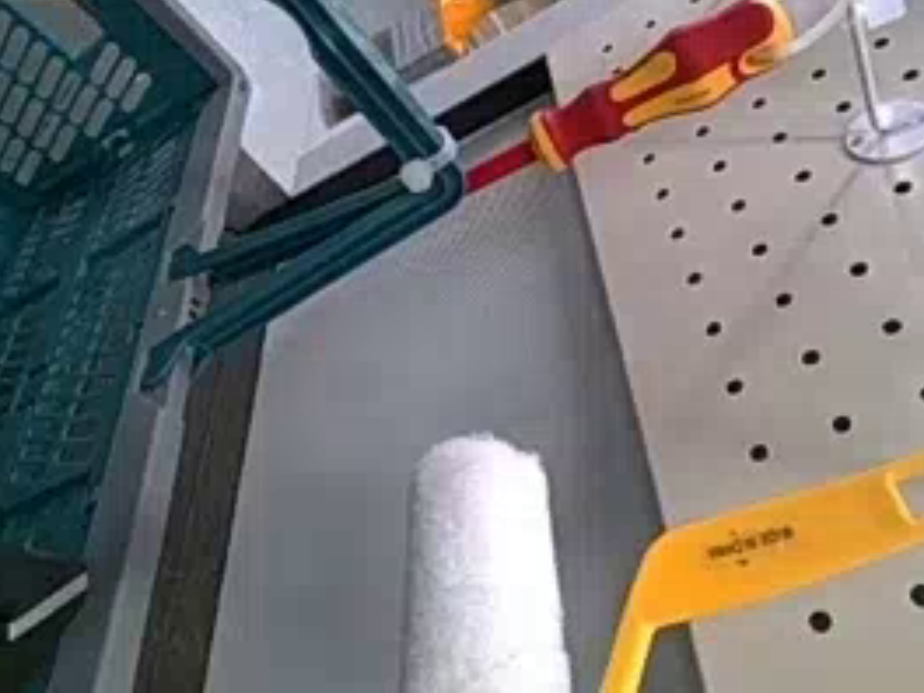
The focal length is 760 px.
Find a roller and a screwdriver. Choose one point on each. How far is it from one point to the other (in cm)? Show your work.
Roller: at (488, 572), depth ≈ 19.2 cm
Screwdriver: at (645, 92), depth ≈ 28.1 cm
Difference in the image plane ≈ 15.7 cm
Depth difference = 28.1 - 19.2 = 8.9 cm
Straight-line distance = sqrt(difference in the image plane^2 + depth difference^2) = sqrt(15.7^2 + 8.9^2) = 18.0 cm
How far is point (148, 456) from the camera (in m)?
0.223
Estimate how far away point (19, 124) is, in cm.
36.8
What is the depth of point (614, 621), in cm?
28.6
